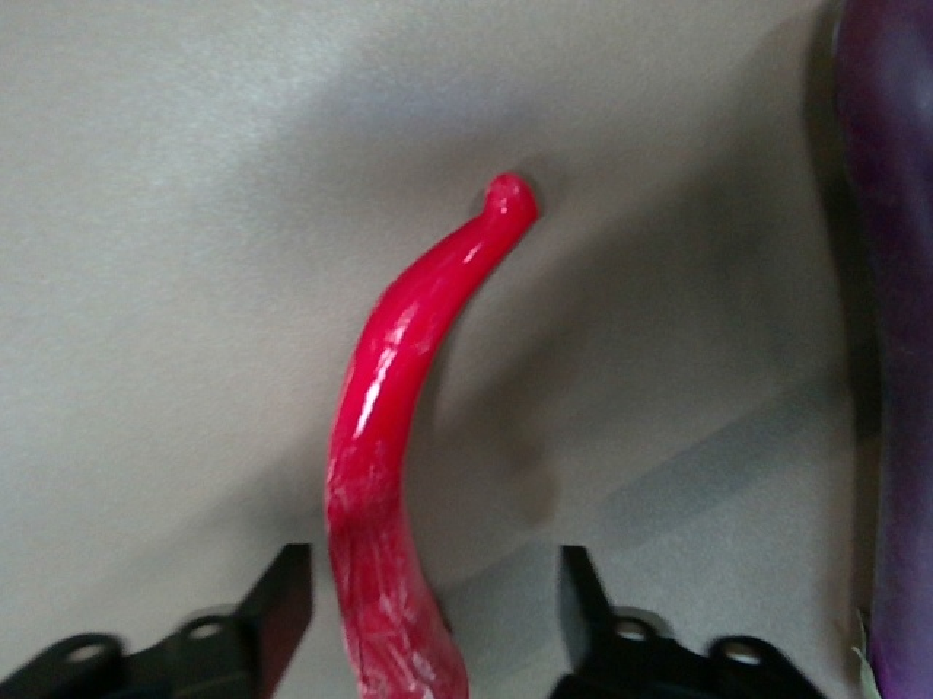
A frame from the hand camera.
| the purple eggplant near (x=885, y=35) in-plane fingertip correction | right 0.084 meters; up 0.124 meters |
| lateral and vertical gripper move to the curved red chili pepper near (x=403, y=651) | left 0.007 meters; down 0.010 meters |
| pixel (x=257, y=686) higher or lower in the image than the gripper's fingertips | lower |
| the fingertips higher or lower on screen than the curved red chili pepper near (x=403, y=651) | higher |
